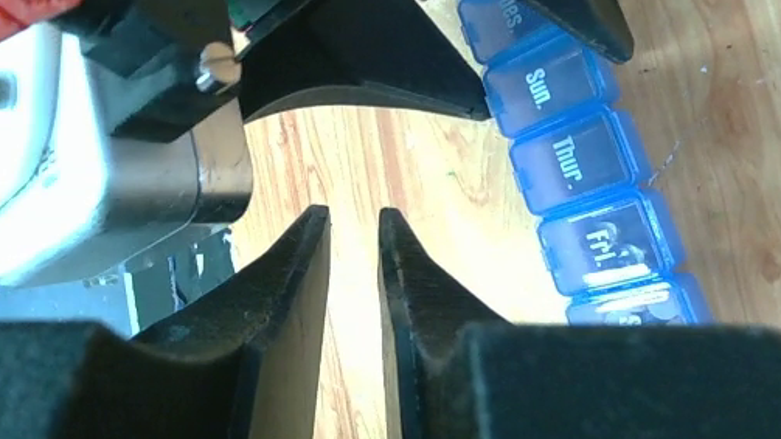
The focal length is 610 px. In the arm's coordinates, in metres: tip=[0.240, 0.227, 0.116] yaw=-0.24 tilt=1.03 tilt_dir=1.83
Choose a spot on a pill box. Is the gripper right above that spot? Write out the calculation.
Pill box: pixel (572, 163)
Where the gripper would land: (530, 194)
Gap right in the image ~ 0.026 m
Gap up in the image ~ 0.013 m
Image right, in the arm's axes = (cos(yaw), sin(yaw)) = (cos(-0.24), sin(-0.24)) = (0.971, -0.238)
Image up, in the arm's axes = (-sin(yaw), cos(yaw)) = (0.238, 0.971)
Move = gap right * image right + gap up * image up = 0.026 * (0.971, -0.238) + 0.013 * (0.238, 0.971) = (0.028, 0.006) m
New position = tip + move = (0.240, 0.227) + (0.028, 0.006) = (0.268, 0.233) m
Distance to move = sqrt(0.028**2 + 0.006**2) = 0.029 m
Lined up (within 0.02 m)? 0.029 >= 0.02, so no
